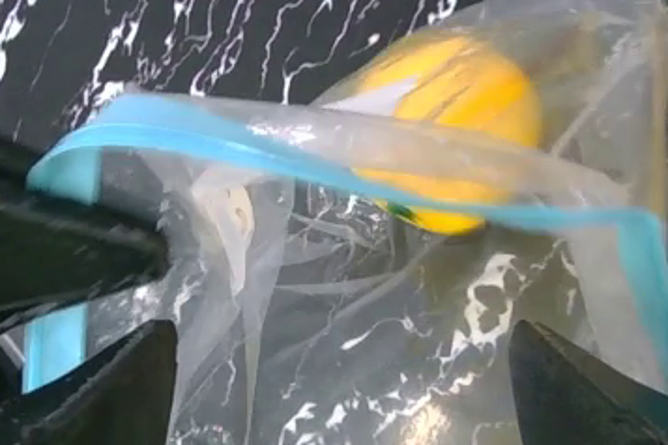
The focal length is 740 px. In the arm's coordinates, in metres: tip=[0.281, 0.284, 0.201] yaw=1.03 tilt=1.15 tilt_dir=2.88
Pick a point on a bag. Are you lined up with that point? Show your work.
Bag: at (365, 236)
Going straight down, the gripper lands at: (584, 362)
Error right in the image ≈ -0.102 m
Error up in the image ≈ 0.065 m
Image right, in the arm's axes = (cos(yaw), sin(yaw)) = (cos(1.03), sin(1.03)) = (0.515, 0.857)
Image up, in the arm's axes = (-sin(yaw), cos(yaw)) = (-0.857, 0.515)
Move = error right * image right + error up * image up = -0.102 * (0.515, 0.857) + 0.065 * (-0.857, 0.515) = (-0.108, -0.054) m
New position = tip + move = (0.281, 0.284) + (-0.108, -0.054) = (0.173, 0.230) m
Length of the move = sqrt((-0.108)^2 + (-0.054)^2) = 0.121 m
Lined up (within 0.02 m)? 0.121 >= 0.02, so no
